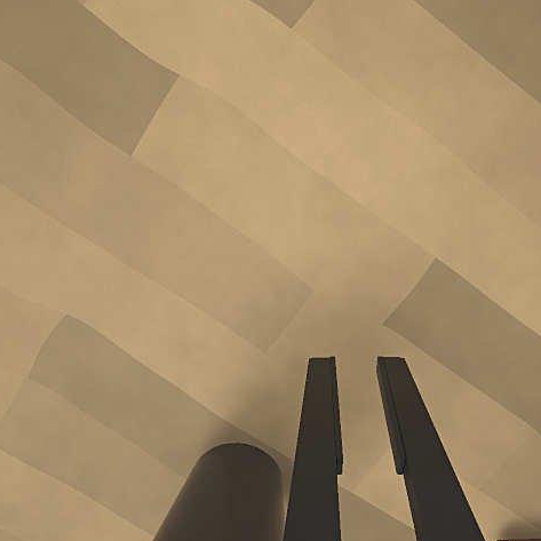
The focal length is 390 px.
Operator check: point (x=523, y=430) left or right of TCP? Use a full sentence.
Aligning the TCP with point (x=523, y=430) requires a shift to the right.
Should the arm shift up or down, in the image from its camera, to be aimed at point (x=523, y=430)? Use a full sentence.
In the camera picture, the jaws need to travel toward point (x=523, y=430) by going down.
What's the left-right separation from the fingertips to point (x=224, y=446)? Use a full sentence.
To be in line with point (x=224, y=446), the fingertips should slide 60 mm to the left.
